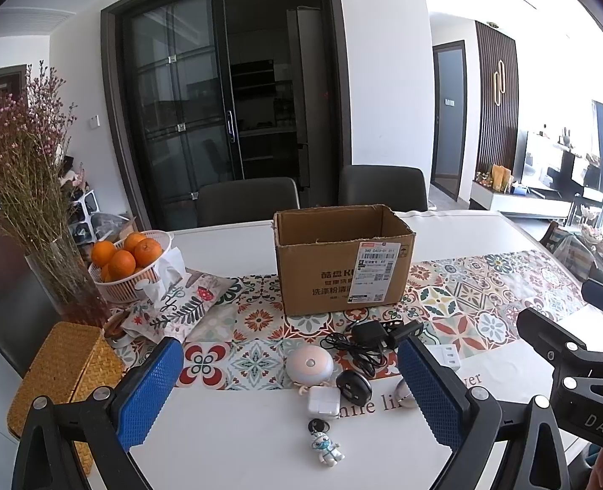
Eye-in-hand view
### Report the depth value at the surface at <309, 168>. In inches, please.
~72.8 inches

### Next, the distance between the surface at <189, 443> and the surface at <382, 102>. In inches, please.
~70.1 inches

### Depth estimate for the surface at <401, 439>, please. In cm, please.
~25.9 centimetres

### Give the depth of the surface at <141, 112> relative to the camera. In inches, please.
~54.2 inches

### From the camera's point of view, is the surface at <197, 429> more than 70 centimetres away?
no

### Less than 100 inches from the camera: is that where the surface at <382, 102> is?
yes

